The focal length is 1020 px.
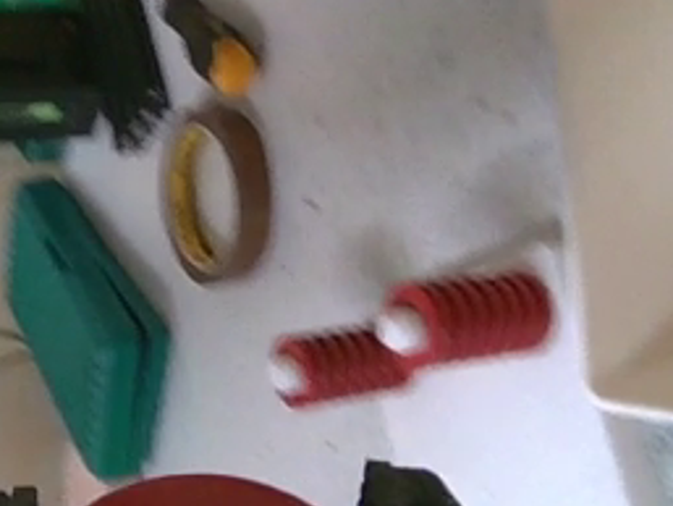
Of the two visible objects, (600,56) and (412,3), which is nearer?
(600,56)

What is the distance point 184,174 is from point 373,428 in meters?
0.20

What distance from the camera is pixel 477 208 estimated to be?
410mm

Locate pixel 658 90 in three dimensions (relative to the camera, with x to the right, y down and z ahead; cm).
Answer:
(8.6, -4.5, 29.1)

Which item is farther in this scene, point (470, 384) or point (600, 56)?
point (470, 384)

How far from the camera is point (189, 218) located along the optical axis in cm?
59.3

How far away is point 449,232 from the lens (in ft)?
1.39

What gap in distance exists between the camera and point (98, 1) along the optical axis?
0.66 meters

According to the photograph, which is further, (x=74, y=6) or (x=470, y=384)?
(x=74, y=6)

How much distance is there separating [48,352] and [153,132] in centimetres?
19.4

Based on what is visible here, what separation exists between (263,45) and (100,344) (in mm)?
226

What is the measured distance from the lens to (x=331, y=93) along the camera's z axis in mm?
481

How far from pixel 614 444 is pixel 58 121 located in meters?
0.47

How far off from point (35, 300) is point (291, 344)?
1.290 feet

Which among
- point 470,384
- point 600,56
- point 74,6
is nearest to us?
point 600,56

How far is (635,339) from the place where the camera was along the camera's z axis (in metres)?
0.29

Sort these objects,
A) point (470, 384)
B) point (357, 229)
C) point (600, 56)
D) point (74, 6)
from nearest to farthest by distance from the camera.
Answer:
point (600, 56), point (470, 384), point (357, 229), point (74, 6)

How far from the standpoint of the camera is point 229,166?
531 mm

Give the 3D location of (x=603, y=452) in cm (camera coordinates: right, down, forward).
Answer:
(8.5, 6.4, 35.4)

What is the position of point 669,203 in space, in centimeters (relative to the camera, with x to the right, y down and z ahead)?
(8.9, -1.4, 29.3)

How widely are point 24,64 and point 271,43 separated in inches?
9.02

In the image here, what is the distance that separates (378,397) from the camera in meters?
0.46

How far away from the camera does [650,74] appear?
0.29 metres
